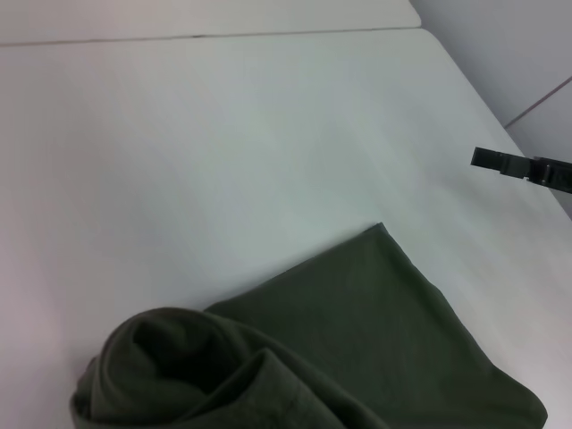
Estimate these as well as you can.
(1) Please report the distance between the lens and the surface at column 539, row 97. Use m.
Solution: 0.839
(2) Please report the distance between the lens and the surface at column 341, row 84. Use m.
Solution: 0.642
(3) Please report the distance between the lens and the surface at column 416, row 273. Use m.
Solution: 0.521
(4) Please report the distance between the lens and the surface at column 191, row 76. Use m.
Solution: 0.504
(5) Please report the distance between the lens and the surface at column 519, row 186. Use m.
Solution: 0.763
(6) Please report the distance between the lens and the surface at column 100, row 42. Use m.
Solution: 0.463
